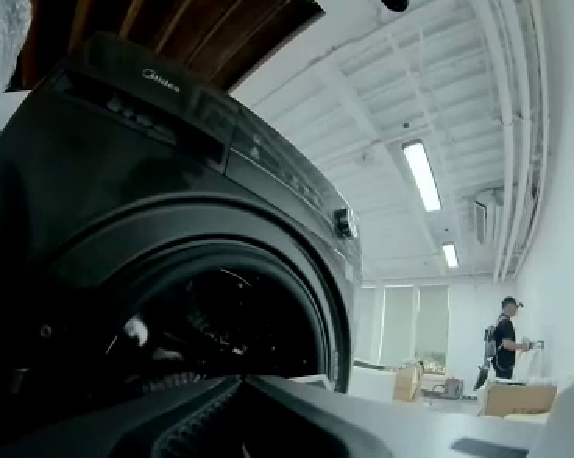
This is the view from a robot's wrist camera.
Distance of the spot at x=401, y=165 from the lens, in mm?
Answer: 2484 mm
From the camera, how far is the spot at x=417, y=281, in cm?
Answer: 568.1 cm
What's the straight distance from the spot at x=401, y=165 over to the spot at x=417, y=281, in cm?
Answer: 426.7 cm
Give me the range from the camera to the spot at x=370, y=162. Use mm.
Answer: 2775 mm
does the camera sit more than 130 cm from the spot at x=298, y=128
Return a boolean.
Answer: true
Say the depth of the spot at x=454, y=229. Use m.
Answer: 3.711 m
